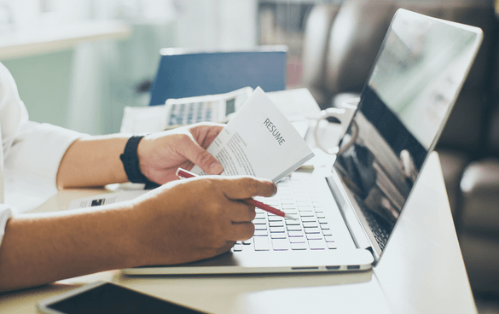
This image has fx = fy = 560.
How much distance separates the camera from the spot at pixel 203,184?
54.7 cm.
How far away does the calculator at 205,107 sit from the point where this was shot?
92.0 cm.
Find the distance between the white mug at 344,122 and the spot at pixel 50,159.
41.7 cm.
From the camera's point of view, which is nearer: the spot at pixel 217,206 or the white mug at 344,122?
The spot at pixel 217,206.
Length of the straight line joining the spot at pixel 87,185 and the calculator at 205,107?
25.5 cm.
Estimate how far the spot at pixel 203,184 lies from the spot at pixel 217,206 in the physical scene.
2.5 cm.
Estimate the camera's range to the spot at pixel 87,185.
74.4 cm.
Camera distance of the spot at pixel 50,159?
74.0 cm.
